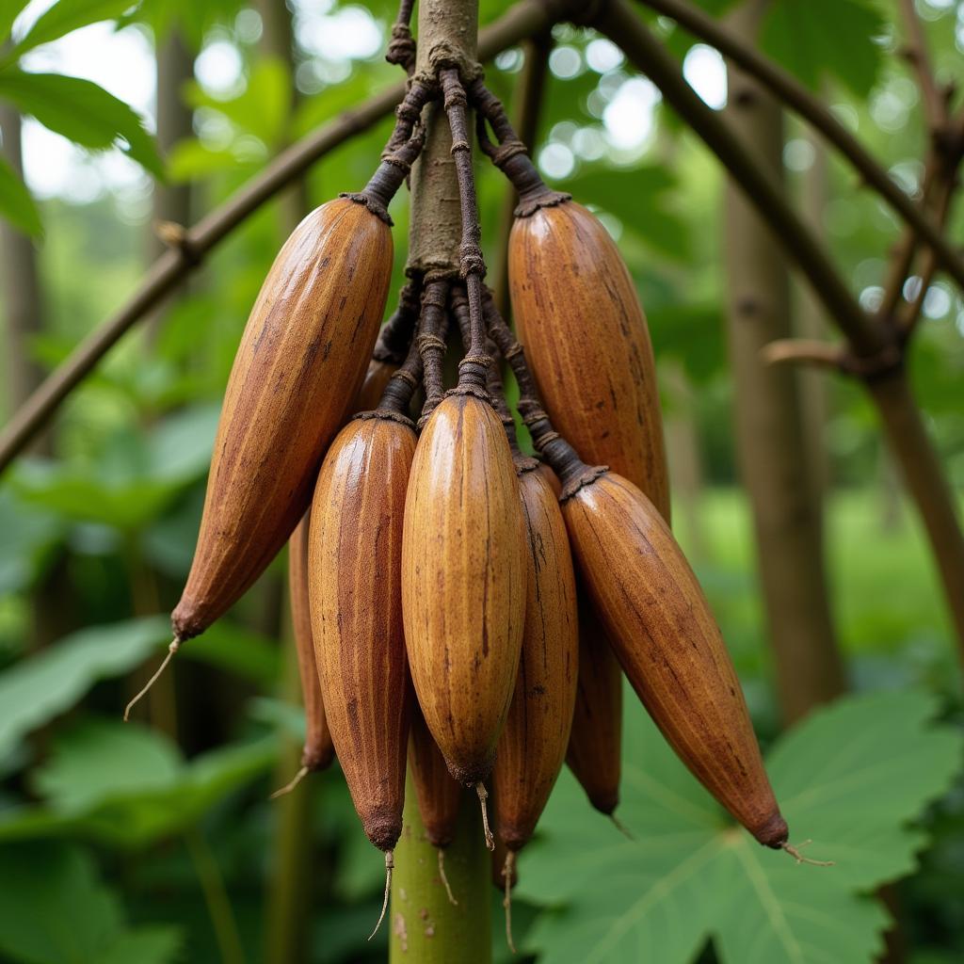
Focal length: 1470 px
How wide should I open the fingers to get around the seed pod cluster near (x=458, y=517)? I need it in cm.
~15.5cm
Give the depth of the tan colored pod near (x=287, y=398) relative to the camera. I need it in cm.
~45.5cm
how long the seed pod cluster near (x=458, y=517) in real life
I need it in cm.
~26.4cm
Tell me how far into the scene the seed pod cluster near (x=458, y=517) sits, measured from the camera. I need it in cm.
~42.9cm
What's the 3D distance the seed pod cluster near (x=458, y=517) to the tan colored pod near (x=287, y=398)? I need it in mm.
~70mm
